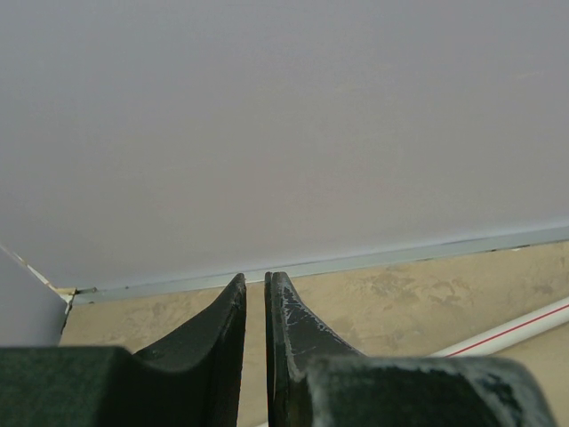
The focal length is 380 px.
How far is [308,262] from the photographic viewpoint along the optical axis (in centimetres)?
59.4

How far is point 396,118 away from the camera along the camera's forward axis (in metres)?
0.414

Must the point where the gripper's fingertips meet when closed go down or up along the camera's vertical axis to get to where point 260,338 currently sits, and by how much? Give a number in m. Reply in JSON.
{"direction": "down", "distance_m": 0.146}

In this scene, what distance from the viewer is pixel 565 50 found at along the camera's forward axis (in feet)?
1.200

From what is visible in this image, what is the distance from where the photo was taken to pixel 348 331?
1.675ft

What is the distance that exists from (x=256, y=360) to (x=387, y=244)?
0.253 meters

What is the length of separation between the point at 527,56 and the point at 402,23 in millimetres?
135

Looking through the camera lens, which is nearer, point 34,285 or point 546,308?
point 546,308

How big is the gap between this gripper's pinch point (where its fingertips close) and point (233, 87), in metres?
0.279

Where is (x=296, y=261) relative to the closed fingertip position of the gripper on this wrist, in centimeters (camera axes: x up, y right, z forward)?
(-4.9, 2.7, 44.9)

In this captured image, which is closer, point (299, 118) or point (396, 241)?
point (299, 118)

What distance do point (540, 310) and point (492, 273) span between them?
7.9 cm

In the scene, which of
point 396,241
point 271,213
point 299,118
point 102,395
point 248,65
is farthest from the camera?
point 396,241

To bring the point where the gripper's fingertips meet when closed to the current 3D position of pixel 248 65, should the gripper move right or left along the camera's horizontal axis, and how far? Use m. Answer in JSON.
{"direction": "left", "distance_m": 0.026}

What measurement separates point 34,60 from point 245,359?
41.2cm

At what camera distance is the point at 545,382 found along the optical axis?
0.433 meters

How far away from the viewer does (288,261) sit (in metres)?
0.597

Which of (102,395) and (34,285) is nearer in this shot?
(102,395)

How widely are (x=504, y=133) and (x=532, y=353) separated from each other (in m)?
0.265

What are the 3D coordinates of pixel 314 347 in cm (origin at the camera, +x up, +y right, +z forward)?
(-2.8, 0.6, 7.9)

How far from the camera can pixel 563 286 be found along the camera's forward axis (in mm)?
502

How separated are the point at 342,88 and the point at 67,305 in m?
0.551

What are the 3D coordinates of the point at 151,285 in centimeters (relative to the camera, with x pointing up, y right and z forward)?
(-11.6, -21.5, 61.4)

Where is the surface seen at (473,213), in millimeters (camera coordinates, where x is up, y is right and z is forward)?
(0, 265, 534)

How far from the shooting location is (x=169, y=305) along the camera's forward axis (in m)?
0.582

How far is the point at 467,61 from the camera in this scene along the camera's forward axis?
0.370m

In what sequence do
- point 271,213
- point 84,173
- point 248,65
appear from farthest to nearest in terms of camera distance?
point 271,213, point 84,173, point 248,65
